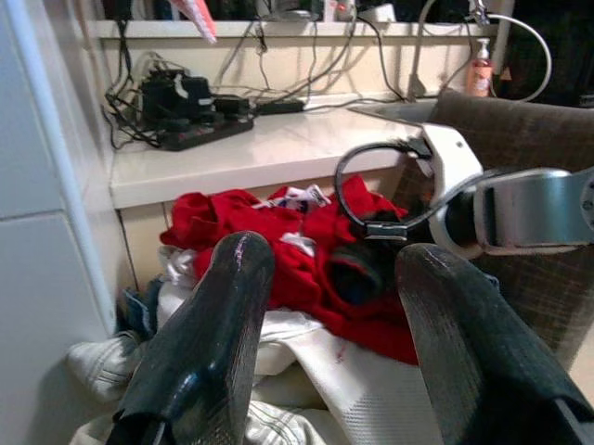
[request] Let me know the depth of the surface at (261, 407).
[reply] The camera sees the surface at (261, 407) at a depth of 0.277 m.
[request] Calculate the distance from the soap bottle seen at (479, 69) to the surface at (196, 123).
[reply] Going straight from the soap bottle seen at (479, 69) to the surface at (196, 123) covers 0.804 m.
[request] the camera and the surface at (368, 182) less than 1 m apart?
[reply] Yes.
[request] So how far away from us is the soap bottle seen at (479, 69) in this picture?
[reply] Measured from the camera, the soap bottle seen at (479, 69) is 1.056 m away.
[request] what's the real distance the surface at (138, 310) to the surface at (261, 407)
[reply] Straight-line distance, the surface at (138, 310) to the surface at (261, 407): 0.136 m.
